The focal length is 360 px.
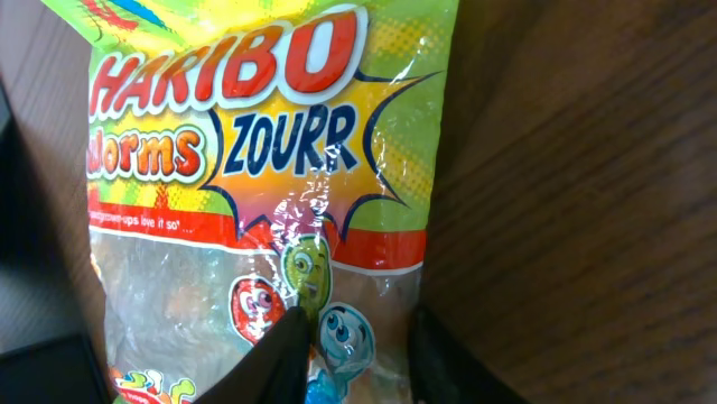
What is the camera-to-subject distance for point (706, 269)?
64mm

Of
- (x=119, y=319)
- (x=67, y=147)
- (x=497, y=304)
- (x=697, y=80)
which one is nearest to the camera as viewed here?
(x=697, y=80)

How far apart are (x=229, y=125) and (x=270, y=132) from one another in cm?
1.4

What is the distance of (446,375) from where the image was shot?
0.066 metres

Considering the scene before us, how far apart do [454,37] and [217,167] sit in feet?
0.218

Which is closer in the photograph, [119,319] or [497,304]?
[497,304]

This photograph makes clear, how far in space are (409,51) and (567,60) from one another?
0.032 metres

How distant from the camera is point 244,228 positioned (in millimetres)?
91

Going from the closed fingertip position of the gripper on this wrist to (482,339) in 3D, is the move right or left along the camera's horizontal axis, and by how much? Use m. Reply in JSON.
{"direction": "right", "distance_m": 0.031}

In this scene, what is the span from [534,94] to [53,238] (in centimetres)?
28.9

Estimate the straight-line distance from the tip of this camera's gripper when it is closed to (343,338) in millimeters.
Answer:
15

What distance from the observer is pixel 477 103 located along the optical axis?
0.273 feet

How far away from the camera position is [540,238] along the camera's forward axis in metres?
0.078

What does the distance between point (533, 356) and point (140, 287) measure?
4.54 inches

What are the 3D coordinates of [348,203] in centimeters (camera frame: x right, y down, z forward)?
(-0.1, 0.1, 7.8)

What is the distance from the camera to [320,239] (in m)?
0.082

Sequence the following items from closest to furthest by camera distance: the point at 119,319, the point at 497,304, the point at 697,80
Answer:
the point at 697,80, the point at 497,304, the point at 119,319

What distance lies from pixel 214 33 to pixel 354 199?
0.222 feet

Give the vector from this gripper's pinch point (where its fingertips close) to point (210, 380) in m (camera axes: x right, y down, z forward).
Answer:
(-0.044, 0.020, 0.014)

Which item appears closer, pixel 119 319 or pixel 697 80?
pixel 697 80

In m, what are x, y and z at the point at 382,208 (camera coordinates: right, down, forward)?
(0.006, 0.002, 0.076)

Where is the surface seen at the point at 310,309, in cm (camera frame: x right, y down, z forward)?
(-1.0, 2.5, 8.4)

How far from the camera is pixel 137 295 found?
0.387 ft

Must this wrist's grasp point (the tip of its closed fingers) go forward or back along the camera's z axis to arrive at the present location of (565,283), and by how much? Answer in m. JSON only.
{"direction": "back", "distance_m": 0.018}

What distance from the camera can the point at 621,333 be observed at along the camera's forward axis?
72mm

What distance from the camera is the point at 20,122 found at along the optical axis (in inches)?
9.96

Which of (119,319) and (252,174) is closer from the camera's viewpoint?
(252,174)
